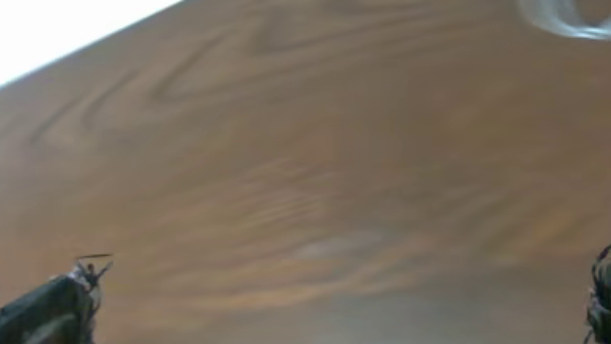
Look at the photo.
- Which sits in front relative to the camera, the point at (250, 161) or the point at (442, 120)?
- That would be the point at (442, 120).
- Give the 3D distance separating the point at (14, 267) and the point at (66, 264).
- Around 8.5 centimeters, point to point.
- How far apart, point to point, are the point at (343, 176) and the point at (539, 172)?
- It's about 16.4 centimeters.
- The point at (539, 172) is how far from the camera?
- About 38.8 centimeters.
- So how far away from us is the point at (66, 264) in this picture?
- 58.6 centimeters.
